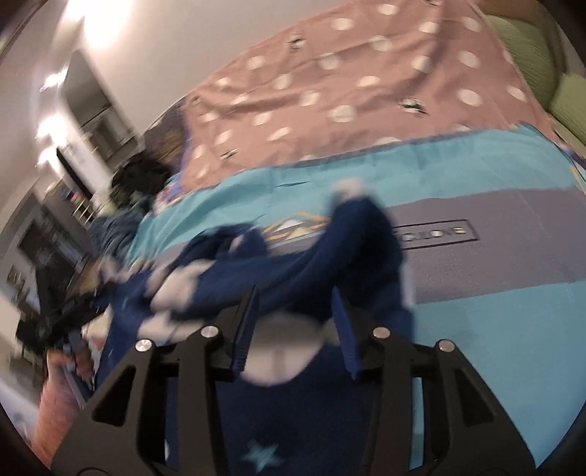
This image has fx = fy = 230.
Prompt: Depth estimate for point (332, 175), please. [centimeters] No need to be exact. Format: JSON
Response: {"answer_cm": 49}

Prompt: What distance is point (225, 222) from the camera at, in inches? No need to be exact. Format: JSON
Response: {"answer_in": 20}

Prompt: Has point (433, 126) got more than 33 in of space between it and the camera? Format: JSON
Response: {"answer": false}

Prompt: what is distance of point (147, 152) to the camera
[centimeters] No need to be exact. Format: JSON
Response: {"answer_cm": 115}

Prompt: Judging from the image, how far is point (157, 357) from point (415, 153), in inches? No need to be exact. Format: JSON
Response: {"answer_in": 20}

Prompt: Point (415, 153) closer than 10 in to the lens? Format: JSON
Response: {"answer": false}

